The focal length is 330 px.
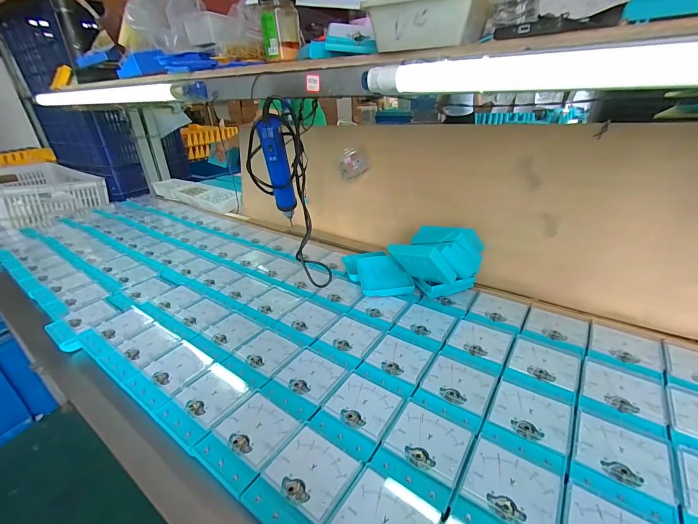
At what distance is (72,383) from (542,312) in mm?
908

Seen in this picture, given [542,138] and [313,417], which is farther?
[542,138]

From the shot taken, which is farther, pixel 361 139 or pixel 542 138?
pixel 361 139

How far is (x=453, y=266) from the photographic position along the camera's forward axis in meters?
0.645

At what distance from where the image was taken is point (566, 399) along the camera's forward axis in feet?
1.582

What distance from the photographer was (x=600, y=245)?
616 millimetres

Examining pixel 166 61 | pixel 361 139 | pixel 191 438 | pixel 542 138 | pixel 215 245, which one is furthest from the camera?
pixel 215 245

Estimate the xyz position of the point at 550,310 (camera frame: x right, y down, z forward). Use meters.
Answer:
(0.395, 0.096, 0.652)

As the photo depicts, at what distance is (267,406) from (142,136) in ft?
4.588

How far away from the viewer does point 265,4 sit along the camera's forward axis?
0.562 metres

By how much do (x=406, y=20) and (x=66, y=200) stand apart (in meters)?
1.664

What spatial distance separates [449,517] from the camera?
358 mm

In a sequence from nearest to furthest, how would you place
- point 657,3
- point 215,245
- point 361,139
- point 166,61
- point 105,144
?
point 657,3
point 166,61
point 361,139
point 215,245
point 105,144

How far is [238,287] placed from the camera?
79.3cm

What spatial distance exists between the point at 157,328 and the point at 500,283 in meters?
0.742

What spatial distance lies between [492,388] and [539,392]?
66mm

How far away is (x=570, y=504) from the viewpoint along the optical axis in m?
0.365

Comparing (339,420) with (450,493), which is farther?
(339,420)

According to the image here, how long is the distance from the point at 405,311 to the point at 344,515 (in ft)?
1.251

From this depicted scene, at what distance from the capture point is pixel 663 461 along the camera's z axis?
39.8 cm

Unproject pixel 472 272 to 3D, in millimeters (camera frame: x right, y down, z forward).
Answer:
(249, 22, 668)

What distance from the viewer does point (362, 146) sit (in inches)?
33.61

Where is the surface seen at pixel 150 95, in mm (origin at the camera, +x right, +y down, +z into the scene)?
(-731, -613, 1224)
